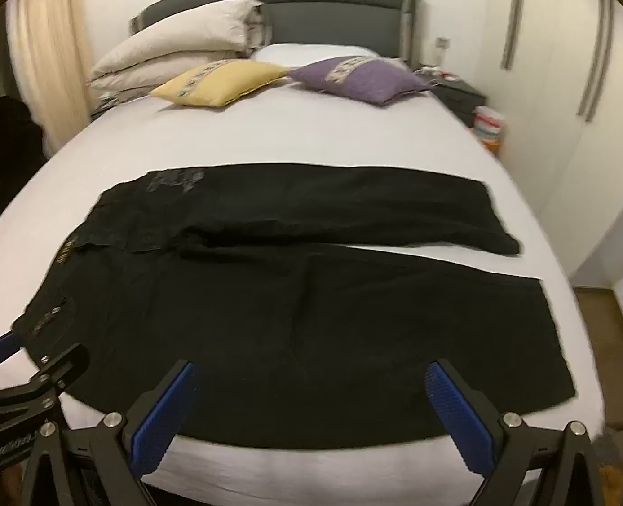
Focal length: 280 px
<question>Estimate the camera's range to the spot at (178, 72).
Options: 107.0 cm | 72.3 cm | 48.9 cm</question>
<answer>107.0 cm</answer>
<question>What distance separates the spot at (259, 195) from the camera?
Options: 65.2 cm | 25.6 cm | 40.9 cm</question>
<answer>40.9 cm</answer>
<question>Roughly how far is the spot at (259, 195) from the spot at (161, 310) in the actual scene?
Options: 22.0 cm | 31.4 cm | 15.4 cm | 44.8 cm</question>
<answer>22.0 cm</answer>
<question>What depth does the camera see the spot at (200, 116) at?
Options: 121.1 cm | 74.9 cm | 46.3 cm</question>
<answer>74.9 cm</answer>
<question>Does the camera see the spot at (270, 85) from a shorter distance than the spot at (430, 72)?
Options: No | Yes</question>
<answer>Yes</answer>
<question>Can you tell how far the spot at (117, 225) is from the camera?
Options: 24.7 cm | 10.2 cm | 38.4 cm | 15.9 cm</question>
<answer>38.4 cm</answer>
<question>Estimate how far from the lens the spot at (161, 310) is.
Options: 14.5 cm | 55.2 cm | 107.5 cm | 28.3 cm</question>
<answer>28.3 cm</answer>
